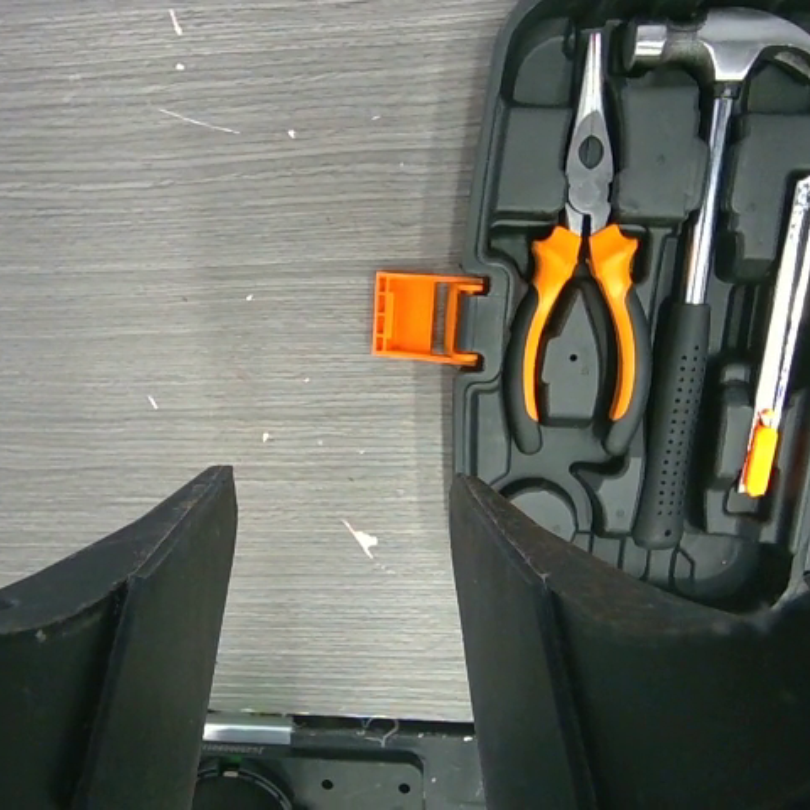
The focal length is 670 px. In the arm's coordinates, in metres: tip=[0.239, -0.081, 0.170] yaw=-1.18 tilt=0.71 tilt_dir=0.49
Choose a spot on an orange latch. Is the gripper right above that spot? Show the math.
Orange latch: pixel (410, 299)
Spot straight below the gripper: (372, 384)
Offset right in the picture ≈ 0.017 m
Offset up in the picture ≈ 0.038 m
Picture right, in the arm's axes = (cos(yaw), sin(yaw)) = (cos(-1.18), sin(-1.18)) = (0.381, -0.925)
Picture up, in the arm's axes = (-sin(yaw), cos(yaw)) = (0.925, 0.381)
Move = offset right · picture right + offset up · picture up = 0.017 · (0.381, -0.925) + 0.038 · (0.925, 0.381) = (0.042, -0.001) m
Target = tip + move = (0.239, -0.081) + (0.042, -0.001) = (0.281, -0.082) m
Length of the move = √(0.042² + (-0.001)²) = 0.042 m
Lined up (within 0.02 m)? 0.042 ≥ 0.02, so no
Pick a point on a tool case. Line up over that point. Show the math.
Tool case: pixel (748, 552)
Spot straight below the gripper: (372, 384)
Offset right in the picture ≈ 0.165 m
Offset up in the picture ≈ -0.067 m
Picture right, in the arm's axes = (cos(yaw), sin(yaw)) = (cos(-1.18), sin(-1.18)) = (0.381, -0.925)
Picture up, in the arm's axes = (-sin(yaw), cos(yaw)) = (0.925, 0.381)
Move = offset right · picture right + offset up · picture up = 0.165 · (0.381, -0.925) + (-0.067) · (0.925, 0.381) = (0.001, -0.178) m
Target = tip + move = (0.239, -0.081) + (0.001, -0.178) = (0.240, -0.259) m
Length of the move = √(0.001² + (-0.178)²) = 0.178 m
Lined up before the move (within 0.02 m)? 0.178 ≥ 0.02, so no
